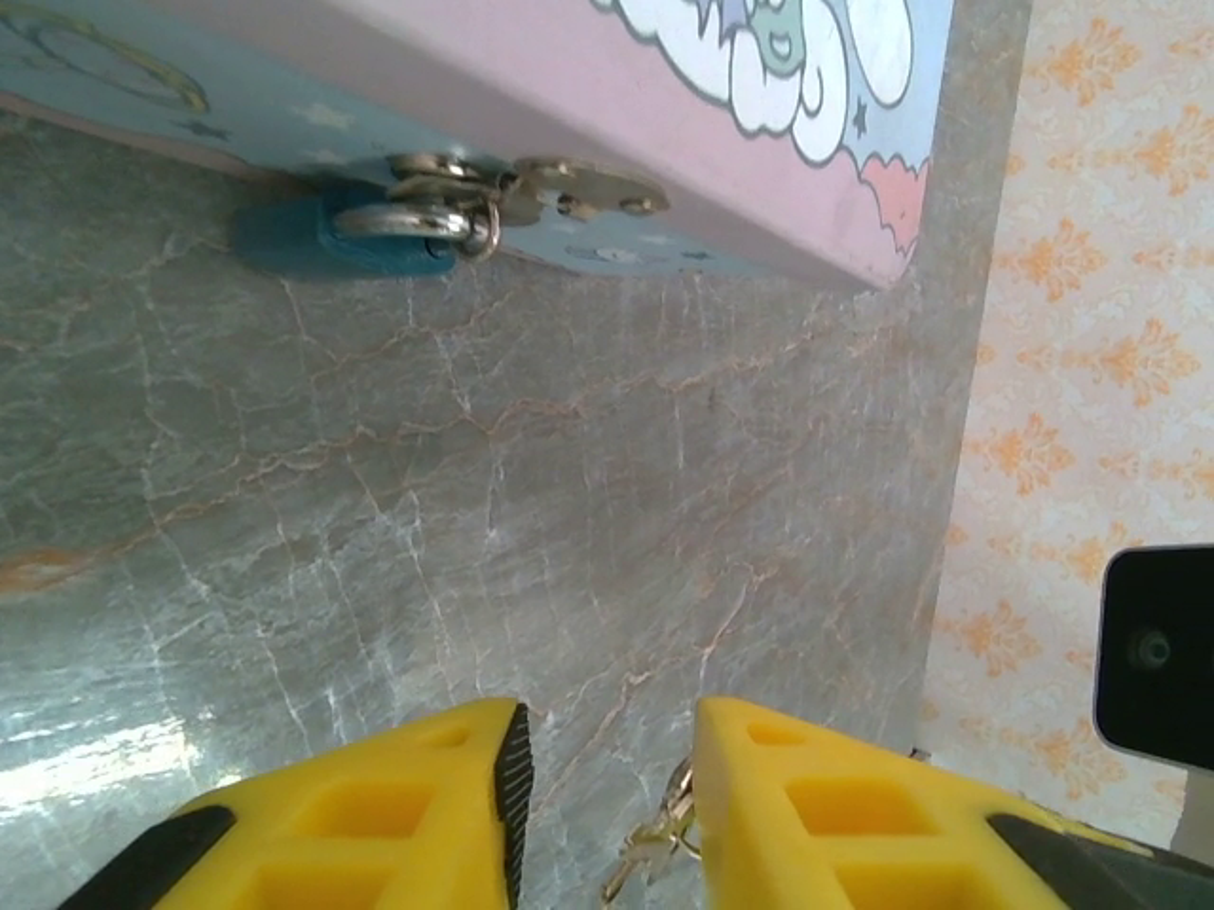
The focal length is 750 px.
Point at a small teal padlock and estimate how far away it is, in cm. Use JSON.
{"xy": [334, 236], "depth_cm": 10.2}
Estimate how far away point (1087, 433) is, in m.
0.52
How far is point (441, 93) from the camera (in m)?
0.06
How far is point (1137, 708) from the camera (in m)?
0.15
